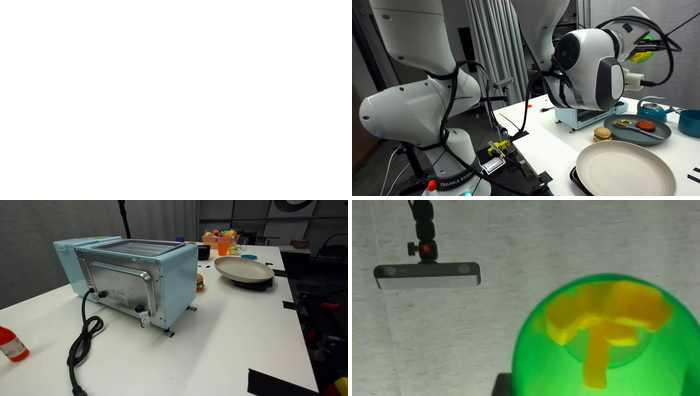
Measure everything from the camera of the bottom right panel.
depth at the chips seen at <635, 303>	15.8 cm
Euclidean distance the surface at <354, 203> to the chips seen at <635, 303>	88.5 cm
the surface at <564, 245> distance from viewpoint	98.8 cm
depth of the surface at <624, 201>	100.2 cm
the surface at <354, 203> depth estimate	90.9 cm
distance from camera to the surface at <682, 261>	103.2 cm
